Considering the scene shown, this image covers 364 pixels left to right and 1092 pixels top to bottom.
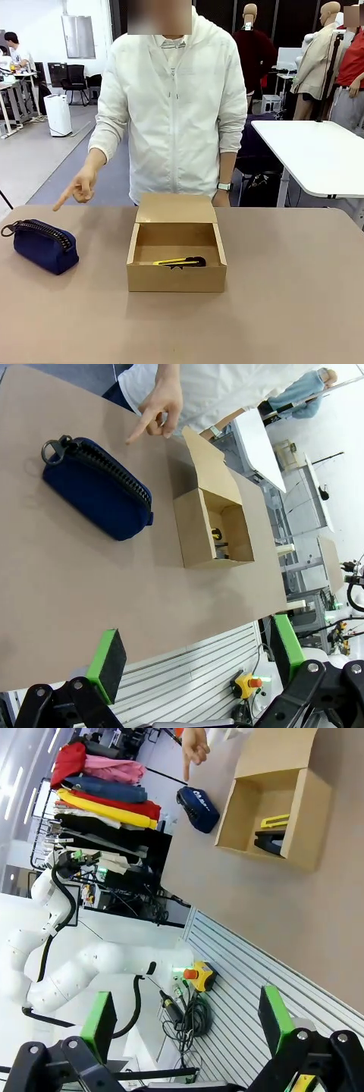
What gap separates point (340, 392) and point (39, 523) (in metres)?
5.011

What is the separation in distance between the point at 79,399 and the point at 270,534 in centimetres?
99.0

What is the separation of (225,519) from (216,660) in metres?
0.480

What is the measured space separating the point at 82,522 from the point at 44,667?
0.257 metres

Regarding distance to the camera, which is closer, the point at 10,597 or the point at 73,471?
the point at 10,597

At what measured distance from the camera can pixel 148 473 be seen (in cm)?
65.7

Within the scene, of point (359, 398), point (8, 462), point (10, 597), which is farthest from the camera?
point (359, 398)

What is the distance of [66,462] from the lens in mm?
410

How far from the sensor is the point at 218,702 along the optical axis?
83.2cm

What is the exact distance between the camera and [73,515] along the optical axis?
0.462 metres

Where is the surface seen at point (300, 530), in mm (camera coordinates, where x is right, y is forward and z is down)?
(1809, 3936, -242)

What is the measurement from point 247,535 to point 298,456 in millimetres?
3821

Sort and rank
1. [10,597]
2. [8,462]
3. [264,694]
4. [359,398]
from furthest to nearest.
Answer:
[359,398] > [264,694] > [8,462] > [10,597]

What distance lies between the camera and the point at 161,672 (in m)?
0.688

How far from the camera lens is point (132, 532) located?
50.5 centimetres

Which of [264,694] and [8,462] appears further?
[264,694]

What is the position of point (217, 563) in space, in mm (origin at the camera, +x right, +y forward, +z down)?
(90, 697, 43)

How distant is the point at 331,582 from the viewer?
2392 millimetres

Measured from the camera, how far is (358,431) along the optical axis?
11.385 ft

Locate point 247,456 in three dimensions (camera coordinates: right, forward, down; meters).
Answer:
(0.324, 1.295, -0.444)

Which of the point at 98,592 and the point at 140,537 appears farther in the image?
the point at 140,537

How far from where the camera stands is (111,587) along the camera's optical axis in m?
0.489

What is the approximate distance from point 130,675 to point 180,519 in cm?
40.6
